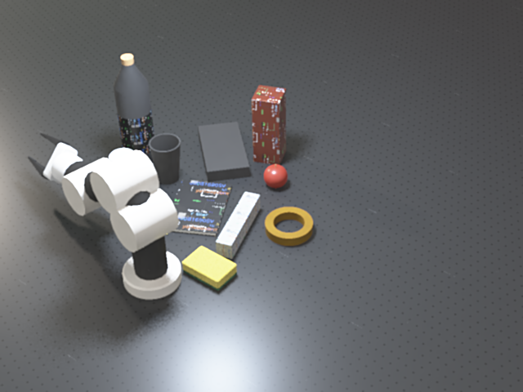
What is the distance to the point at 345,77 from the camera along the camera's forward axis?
103.40 inches

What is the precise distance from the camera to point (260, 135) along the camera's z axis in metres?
2.247

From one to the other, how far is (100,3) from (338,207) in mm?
1353

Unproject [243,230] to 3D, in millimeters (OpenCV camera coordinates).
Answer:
(-42, 83, 2063)

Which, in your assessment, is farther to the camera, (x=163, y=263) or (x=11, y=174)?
(x=11, y=174)

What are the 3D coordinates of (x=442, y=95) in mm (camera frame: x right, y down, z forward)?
(530, -293, 2536)

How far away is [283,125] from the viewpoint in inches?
88.79

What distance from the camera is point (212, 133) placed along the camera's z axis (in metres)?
2.352

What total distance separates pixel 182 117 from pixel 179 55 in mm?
346

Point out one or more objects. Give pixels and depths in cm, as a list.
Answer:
- cup (166,157): 217.1 cm

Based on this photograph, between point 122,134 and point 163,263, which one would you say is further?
point 122,134

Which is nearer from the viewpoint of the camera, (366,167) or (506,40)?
(366,167)

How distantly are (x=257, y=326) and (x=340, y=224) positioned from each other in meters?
0.383

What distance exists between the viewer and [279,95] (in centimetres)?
219.1

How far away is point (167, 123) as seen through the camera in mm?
2454

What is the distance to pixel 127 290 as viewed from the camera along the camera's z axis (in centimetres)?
193.7

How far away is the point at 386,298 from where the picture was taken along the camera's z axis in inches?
75.29

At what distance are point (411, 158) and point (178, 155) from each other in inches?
24.36
